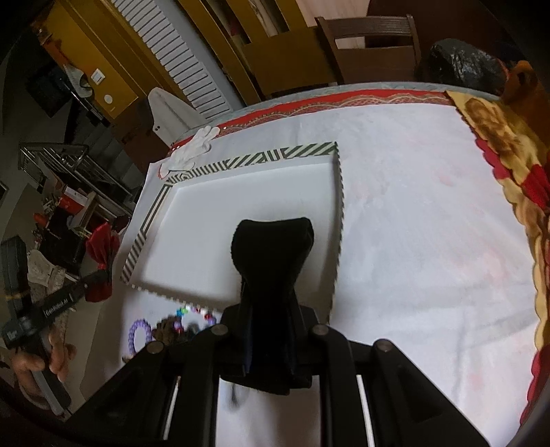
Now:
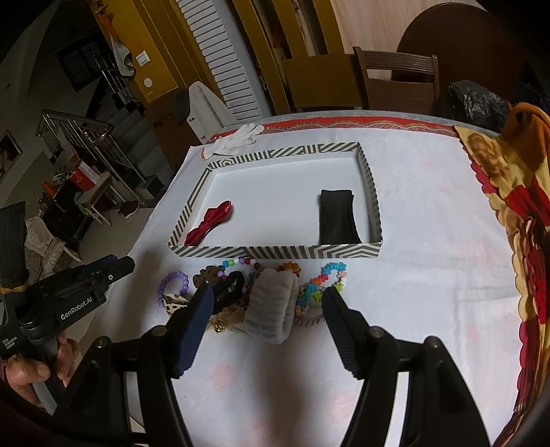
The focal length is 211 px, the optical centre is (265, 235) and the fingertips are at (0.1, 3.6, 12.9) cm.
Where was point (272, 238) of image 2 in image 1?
[224, 278]
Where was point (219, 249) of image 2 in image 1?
[172, 290]
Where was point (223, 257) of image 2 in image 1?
[176, 301]
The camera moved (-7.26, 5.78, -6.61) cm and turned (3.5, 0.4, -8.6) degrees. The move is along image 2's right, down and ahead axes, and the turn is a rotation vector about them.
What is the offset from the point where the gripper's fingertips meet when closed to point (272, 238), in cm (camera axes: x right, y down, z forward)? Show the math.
Match in image 1: (224, 278)
Lens distortion: small
Without the rotation = (224, 278) rotated by (-3.5, -0.4, 8.6) degrees = (215, 285)
Shift in x = 215 - 272 = -57 px
Pixels from centre = 215 - 265 = -50 px
Depth = (focal length * move right - pixels from centre * move ahead) / shift = (211 * (-7.26) - (-50) * (-6.61)) / (-57) = (-1531.86 - 330.5) / (-57) = -1862.36 / (-57) = 32.7 cm
Right of the camera = (x - centre x) * depth / focal length = (272 - 265) * 32.7 / 211 = 1.1 cm
Down from the camera = (y - centre y) * depth / focal length = (238 - 235) * 32.7 / 211 = 0.5 cm
From the fingertips = (right, down, depth) - fingertips = (1.1, 0.5, 32.7) - (0.1, 3.6, 12.9) = (1.0, -3.1, 19.8) cm
Between the fingers? no
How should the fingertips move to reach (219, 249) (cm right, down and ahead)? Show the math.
Match in image 1: (172, 290)
Lens distortion: too large to triangulate
Depth by eye: about 29.9 cm
Right of the camera: about -6.7 cm
Down from the camera: about 2.1 cm
From the fingertips = (right, down, depth) - fingertips = (-6.7, 2.1, 29.9) - (0.1, 3.6, 12.9) = (-6.8, -1.5, 17.0) cm
Between the fingers? no
